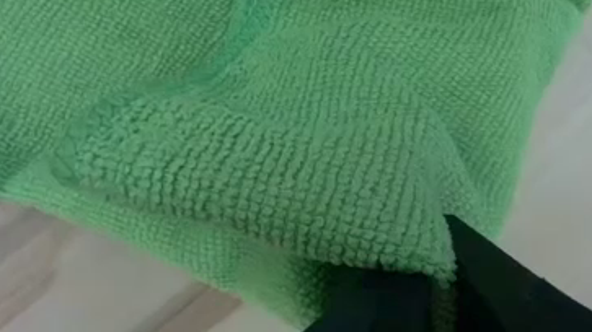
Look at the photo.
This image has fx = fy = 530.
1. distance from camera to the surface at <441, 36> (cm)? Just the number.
14.9
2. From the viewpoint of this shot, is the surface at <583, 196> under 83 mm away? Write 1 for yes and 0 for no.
0
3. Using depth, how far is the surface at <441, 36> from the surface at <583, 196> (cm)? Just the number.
9.0
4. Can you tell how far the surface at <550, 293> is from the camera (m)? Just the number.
0.067
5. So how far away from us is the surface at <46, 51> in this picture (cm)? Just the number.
15.2
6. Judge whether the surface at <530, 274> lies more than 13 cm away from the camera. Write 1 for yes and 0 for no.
0
